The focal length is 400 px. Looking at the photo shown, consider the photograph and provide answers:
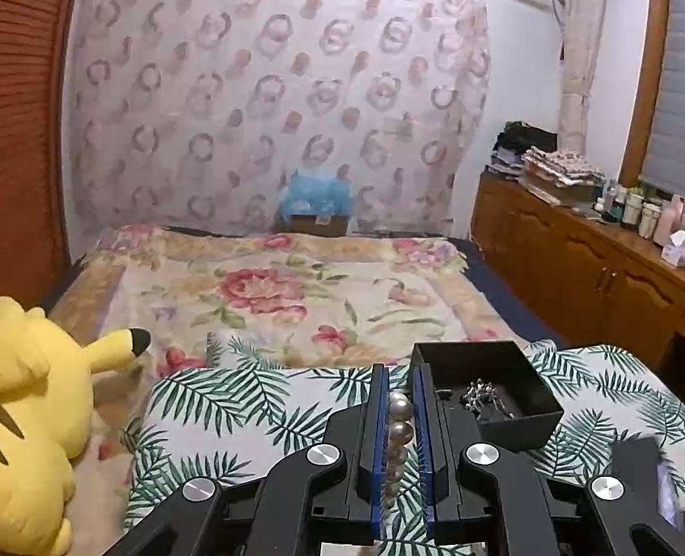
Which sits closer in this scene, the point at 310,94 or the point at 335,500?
the point at 335,500

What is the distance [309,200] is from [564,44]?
1825mm

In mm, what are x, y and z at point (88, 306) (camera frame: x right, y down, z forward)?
(-665, 72, 895)

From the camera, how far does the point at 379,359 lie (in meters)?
0.927

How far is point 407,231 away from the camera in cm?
234.9

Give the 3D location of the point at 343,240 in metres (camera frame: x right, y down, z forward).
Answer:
(0.004, -0.145, 1.568)

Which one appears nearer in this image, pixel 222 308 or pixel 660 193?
pixel 222 308

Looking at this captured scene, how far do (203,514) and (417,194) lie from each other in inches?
91.35

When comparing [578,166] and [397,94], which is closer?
[578,166]

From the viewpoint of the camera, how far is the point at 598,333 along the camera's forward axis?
4.700 feet

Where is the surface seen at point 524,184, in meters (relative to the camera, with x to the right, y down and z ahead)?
(0.968, -0.510, 1.970)

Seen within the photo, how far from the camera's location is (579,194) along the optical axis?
1683 mm

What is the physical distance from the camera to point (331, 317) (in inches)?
43.27

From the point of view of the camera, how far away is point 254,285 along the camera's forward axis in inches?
48.12

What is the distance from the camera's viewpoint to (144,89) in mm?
1737

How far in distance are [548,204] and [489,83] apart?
876 millimetres

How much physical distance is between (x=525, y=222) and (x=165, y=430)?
6.530 feet

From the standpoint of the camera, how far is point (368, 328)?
3.493 ft

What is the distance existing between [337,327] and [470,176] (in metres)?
1.683

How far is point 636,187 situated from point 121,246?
7.734 ft

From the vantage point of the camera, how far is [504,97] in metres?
2.120

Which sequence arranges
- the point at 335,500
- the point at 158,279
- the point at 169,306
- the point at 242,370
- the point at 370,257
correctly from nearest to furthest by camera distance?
the point at 335,500
the point at 242,370
the point at 169,306
the point at 158,279
the point at 370,257

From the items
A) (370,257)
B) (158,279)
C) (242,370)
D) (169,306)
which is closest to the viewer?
(242,370)
